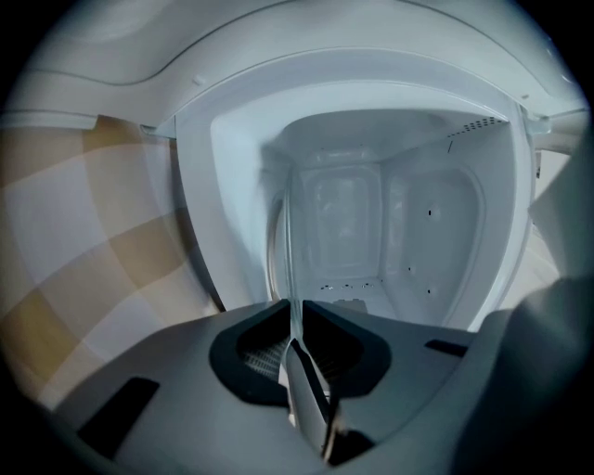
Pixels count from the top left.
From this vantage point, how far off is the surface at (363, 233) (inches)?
12.5in

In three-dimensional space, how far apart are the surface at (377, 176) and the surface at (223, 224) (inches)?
12.3in

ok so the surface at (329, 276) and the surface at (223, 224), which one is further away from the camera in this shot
The surface at (329, 276)

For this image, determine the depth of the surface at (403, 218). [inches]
8.8in

